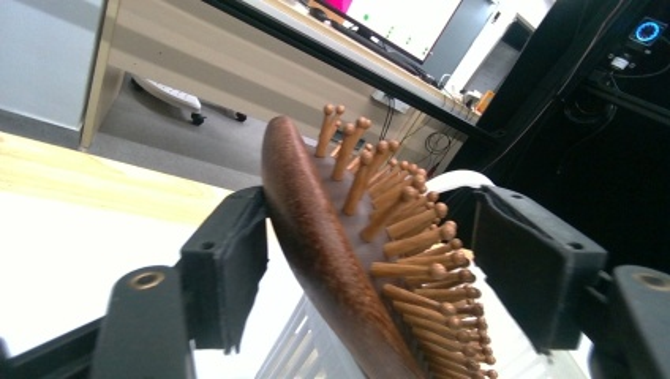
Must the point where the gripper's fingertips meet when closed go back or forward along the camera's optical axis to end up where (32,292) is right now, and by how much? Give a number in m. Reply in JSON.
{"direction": "forward", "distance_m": 0.063}

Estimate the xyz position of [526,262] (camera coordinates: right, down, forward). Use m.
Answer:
(0.045, 0.017, 0.080)

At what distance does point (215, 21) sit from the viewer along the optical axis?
1093 millimetres

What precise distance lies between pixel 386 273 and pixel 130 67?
4.336 ft

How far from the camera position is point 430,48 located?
1680 millimetres

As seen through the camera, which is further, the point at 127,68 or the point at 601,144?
the point at 601,144

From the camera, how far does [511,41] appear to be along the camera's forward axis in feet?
15.678

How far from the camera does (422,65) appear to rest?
170.5cm

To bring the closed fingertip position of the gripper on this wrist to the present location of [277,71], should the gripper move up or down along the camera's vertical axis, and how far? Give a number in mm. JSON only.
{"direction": "up", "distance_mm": 438}

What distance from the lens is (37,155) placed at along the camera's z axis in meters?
0.275

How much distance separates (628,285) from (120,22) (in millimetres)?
1314

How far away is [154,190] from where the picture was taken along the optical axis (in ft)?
1.021

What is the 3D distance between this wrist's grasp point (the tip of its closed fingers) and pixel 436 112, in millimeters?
1162

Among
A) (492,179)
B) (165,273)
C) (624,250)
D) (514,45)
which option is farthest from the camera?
(514,45)

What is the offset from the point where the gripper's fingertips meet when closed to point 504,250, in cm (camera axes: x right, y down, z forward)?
(3.3, 0.8, -2.7)

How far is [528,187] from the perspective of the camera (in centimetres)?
138.8

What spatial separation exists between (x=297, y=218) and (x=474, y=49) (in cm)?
567.9

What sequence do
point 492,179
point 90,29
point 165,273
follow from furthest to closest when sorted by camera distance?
point 492,179 > point 90,29 > point 165,273

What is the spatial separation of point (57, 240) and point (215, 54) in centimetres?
110.0

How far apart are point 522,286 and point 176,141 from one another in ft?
5.423

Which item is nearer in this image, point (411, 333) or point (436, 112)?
point (411, 333)

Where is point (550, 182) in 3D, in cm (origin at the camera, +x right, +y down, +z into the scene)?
(86.8, -3.0, 137.6)

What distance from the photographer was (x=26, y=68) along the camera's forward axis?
3.321 feet

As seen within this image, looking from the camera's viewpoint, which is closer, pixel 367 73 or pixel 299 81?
pixel 367 73

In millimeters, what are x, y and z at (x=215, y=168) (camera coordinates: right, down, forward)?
(-531, -95, 1513)

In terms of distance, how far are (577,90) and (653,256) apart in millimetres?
604

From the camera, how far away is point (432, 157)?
167.1 cm
